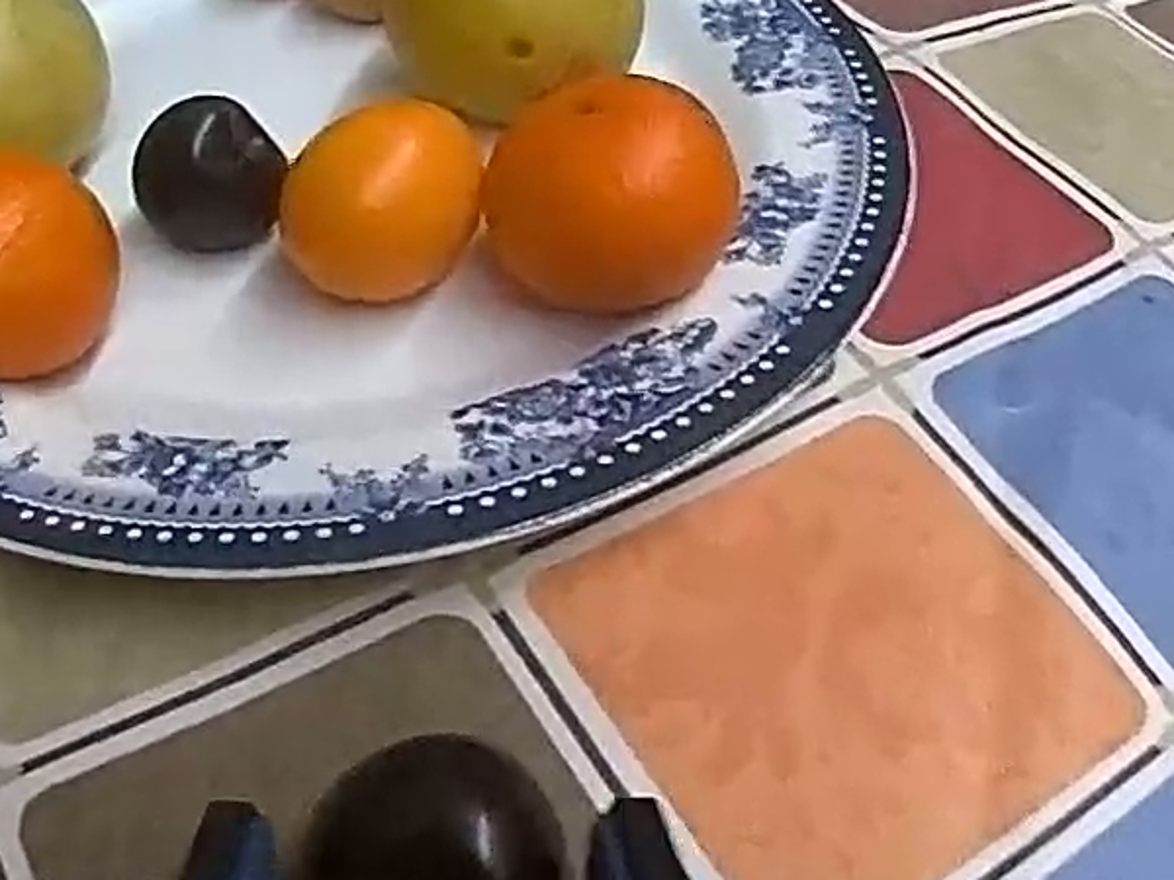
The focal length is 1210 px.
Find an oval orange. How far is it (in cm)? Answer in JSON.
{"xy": [384, 192], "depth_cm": 18.2}
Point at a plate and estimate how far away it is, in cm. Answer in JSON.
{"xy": [253, 423], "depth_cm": 18.1}
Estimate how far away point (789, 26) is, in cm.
22.9
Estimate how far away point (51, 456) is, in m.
0.17
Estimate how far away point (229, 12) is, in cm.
26.3
